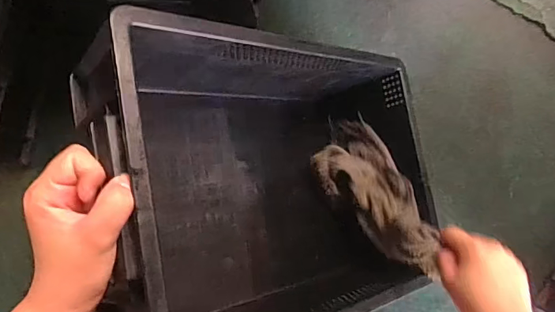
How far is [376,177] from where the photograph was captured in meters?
0.493

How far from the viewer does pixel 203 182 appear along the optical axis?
0.414 metres

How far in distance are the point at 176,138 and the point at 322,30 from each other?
0.933 ft

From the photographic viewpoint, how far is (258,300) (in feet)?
1.418

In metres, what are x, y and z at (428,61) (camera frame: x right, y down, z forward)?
(0.200, -0.125, 0.566)

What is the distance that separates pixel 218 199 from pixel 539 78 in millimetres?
435

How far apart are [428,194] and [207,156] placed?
24.2 centimetres

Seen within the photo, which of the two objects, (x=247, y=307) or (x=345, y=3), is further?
(x=345, y=3)

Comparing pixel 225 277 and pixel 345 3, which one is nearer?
pixel 225 277

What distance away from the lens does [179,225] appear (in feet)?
1.293

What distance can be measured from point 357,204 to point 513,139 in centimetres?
23.0

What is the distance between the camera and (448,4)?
1.853 ft

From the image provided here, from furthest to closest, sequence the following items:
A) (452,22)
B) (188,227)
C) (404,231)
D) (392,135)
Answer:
(452,22) > (392,135) > (404,231) > (188,227)

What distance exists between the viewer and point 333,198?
51.1cm

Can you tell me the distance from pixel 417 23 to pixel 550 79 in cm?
18.0

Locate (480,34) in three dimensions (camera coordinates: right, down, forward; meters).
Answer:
(0.266, -0.159, 0.558)

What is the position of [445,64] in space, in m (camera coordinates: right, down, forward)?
(0.222, -0.121, 0.562)

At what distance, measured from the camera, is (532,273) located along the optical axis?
1.748ft

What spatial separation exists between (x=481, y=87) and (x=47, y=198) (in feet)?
1.685

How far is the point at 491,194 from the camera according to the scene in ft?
1.793

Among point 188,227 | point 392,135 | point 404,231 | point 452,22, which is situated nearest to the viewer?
point 188,227

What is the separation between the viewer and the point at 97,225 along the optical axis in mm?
240

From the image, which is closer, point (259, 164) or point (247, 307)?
point (247, 307)
